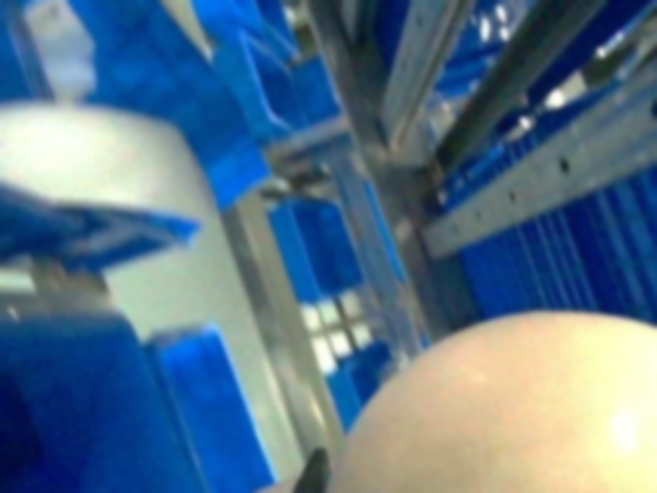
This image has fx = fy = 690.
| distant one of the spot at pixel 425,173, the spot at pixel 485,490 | spot at pixel 425,173 |
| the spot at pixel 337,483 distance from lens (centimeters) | 8.1 |
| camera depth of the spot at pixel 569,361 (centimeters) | 7.7 |
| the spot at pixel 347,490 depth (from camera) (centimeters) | 7.9 |
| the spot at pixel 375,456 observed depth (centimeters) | 7.9 |
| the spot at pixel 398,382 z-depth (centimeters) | 8.7 |
